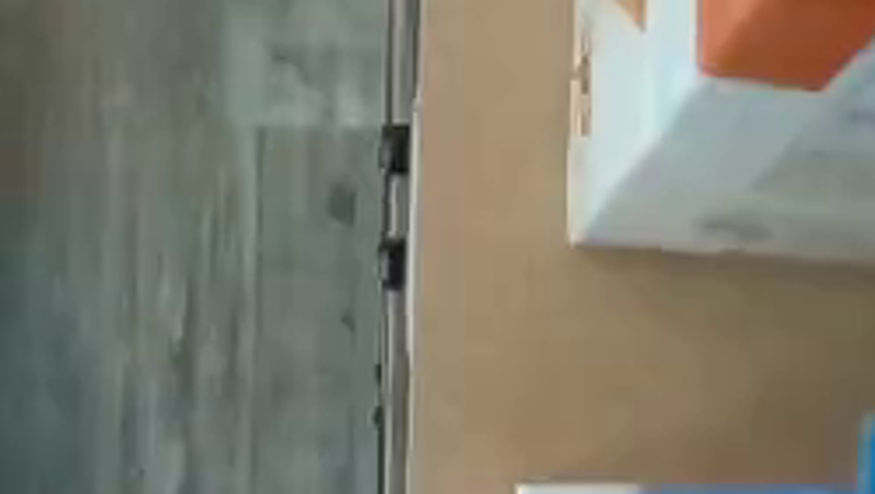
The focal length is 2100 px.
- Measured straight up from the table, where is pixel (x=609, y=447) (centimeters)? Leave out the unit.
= 0.0
